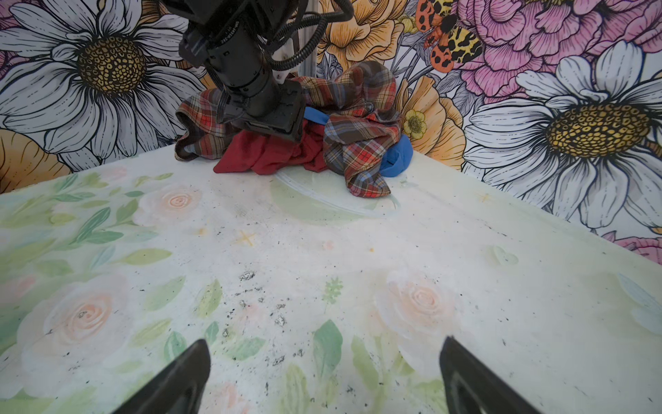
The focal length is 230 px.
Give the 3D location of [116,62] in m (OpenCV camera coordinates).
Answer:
(-0.370, -0.260, 0.412)

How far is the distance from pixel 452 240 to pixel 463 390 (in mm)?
311

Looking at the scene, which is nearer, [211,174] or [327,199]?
[327,199]

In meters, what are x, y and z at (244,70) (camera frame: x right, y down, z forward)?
(-0.082, -0.142, 0.237)

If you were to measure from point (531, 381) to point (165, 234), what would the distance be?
45.4 cm

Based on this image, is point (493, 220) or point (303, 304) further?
point (493, 220)

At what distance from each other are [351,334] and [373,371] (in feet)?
0.122

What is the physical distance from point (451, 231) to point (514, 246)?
0.094 meters

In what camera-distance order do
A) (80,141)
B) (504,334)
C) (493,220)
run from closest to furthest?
(504,334)
(493,220)
(80,141)

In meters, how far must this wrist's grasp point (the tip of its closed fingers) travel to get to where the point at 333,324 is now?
0.168

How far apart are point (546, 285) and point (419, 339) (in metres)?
0.207

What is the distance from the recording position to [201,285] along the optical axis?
0.895 feet

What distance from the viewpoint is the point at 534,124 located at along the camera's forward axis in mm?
400

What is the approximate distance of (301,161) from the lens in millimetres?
437

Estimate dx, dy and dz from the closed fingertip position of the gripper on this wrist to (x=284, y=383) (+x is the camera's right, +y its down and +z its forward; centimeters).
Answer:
(-3.5, 9.0, 11.8)

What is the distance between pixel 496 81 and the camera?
413 millimetres

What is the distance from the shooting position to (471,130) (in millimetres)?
471

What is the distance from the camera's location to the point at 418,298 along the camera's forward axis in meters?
0.281

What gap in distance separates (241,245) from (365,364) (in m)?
0.204

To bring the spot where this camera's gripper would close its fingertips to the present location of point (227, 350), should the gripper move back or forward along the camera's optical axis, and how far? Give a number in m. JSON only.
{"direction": "forward", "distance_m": 0.133}

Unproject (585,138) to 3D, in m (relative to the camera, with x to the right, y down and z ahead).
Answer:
(0.412, -0.120, 0.366)

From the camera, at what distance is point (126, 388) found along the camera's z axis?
202 mm

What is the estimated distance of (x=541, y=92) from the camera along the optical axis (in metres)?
0.380

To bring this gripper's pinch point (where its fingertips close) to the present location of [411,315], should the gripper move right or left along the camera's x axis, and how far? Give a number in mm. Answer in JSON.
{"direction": "right", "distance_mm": 101}

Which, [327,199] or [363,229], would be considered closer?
[363,229]

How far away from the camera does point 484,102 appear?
1.437 feet

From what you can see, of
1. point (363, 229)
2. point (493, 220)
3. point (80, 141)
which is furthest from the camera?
point (80, 141)
